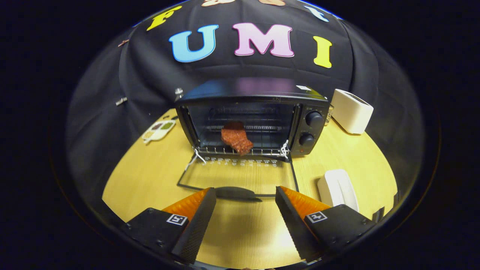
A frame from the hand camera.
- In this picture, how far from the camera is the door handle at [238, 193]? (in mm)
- Approximately 242 mm
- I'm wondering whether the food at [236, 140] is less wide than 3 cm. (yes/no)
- No
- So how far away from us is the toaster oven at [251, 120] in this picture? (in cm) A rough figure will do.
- Approximately 40 cm
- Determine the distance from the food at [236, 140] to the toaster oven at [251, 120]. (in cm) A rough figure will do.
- Approximately 16 cm
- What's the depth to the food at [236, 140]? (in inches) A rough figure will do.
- Approximately 11 in
